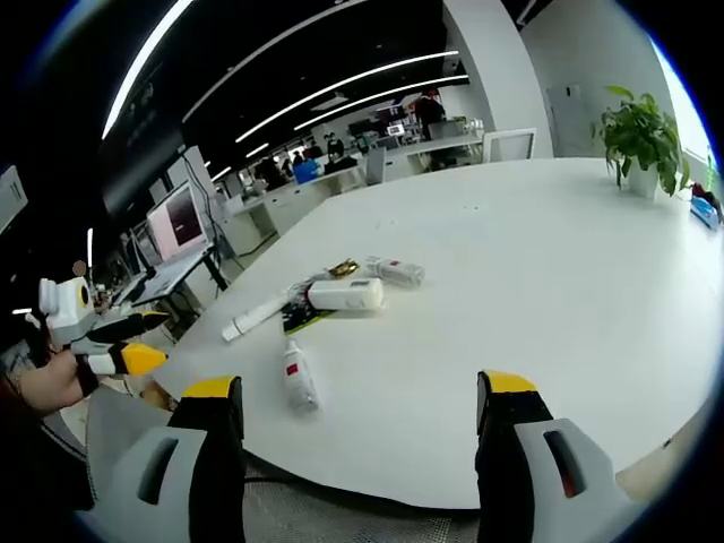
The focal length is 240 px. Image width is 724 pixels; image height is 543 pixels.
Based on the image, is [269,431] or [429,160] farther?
[429,160]

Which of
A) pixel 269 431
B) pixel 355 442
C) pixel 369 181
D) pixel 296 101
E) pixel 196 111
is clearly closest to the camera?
pixel 355 442

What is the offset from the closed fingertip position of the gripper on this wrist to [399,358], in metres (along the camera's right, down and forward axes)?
(0.038, 0.046, 0.140)

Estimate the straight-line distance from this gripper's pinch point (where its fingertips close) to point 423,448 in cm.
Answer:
11.9

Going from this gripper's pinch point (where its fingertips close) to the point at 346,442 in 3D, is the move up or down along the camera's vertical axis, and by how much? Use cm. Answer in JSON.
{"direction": "down", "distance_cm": 11.4}

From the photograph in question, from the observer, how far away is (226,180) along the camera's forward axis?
499.7 centimetres

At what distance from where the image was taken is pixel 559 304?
0.23 meters

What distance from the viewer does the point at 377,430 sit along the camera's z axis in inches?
7.78

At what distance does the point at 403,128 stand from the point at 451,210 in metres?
4.89

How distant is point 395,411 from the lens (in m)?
0.21

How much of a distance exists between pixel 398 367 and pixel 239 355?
0.28 m

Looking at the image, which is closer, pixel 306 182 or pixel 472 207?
pixel 472 207

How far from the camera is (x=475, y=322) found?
10.54 inches

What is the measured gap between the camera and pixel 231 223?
11.193ft

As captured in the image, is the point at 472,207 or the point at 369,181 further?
the point at 369,181

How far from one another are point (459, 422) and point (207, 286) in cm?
228.5

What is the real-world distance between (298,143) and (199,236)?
5800 mm

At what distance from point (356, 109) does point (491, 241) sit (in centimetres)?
676.6

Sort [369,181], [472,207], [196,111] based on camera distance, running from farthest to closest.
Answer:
[196,111], [369,181], [472,207]

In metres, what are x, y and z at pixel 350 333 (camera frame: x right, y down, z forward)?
(-0.012, 0.087, 0.335)

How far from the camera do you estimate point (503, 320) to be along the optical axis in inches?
9.84

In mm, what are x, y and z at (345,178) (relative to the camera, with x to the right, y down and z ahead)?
(-172, -1287, 3091)

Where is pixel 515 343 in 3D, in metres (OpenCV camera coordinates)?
(0.175, 0.079, 0.218)

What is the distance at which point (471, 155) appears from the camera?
2.84 meters

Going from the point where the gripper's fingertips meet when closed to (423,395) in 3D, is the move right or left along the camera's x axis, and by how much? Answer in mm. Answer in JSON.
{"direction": "right", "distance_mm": 55}

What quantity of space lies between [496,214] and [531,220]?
0.299ft

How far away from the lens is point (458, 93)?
426.9 centimetres
